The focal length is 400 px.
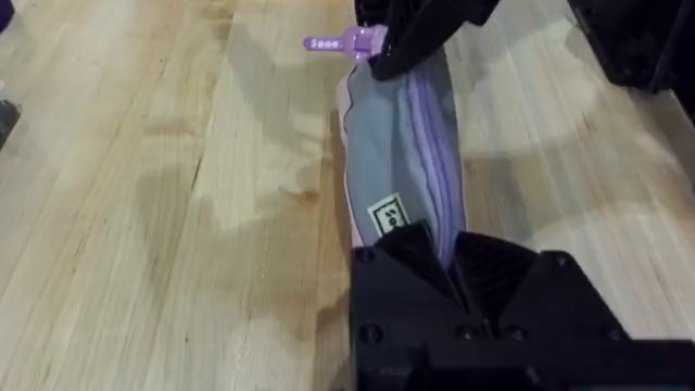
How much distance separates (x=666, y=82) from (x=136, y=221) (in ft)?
1.603

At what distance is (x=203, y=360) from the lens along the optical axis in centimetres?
22.9

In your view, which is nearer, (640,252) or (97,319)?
(97,319)

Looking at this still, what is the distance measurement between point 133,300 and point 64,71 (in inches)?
8.32

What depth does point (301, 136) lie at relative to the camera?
31.7cm

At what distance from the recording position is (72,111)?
12.00 inches

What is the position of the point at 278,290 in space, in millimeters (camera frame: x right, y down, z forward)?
(-42, 58, 253)

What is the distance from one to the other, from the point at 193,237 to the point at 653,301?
322 millimetres

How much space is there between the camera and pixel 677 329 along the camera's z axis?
27.1cm

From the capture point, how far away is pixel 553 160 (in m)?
0.334

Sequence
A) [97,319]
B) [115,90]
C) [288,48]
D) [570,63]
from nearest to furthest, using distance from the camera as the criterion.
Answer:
[97,319], [115,90], [288,48], [570,63]

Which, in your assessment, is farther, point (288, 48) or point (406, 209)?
point (288, 48)

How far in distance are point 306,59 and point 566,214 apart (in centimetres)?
25.6

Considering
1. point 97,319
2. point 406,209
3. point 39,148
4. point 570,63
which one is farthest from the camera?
point 570,63

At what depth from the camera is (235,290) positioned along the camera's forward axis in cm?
25.0

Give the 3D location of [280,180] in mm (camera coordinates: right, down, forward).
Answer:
(-47, -14, 294)

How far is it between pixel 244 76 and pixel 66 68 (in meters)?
0.143

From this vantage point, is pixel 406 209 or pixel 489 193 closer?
pixel 406 209

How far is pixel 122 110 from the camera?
311mm

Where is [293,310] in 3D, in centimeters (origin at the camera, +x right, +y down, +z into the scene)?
(-3.2, 6.9, 24.8)

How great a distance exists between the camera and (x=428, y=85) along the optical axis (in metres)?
0.217

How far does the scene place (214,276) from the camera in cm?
25.3

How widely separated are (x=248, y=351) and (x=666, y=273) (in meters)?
0.302
